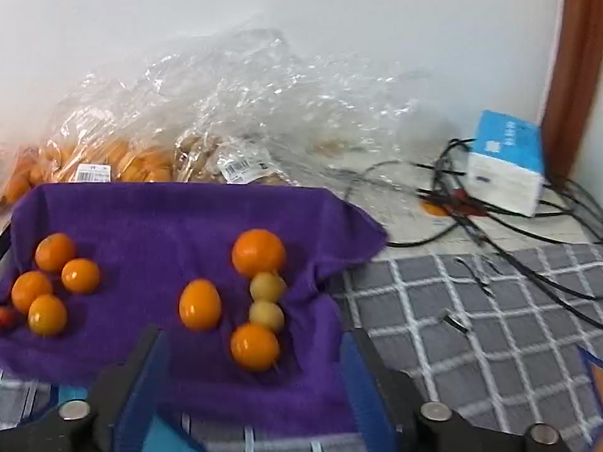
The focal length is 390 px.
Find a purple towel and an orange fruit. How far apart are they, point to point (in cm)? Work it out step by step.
Purple towel: at (151, 238), depth ≈ 36.5 cm
Orange fruit: at (255, 253), depth ≈ 29.8 cm
Offset in the image plane ≈ 10.1 cm
Depth offset = 36.5 - 29.8 = 6.7 cm
Distance = √(offset in the image plane² + depth offset²) = √(10.1² + 6.7²) = 12.1 cm
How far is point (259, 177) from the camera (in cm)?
38.4
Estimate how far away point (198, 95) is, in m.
0.42
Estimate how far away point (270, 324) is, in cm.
26.7
